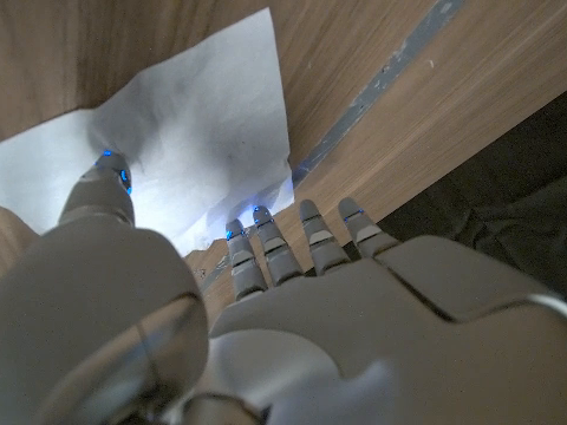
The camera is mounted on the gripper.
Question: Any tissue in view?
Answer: yes

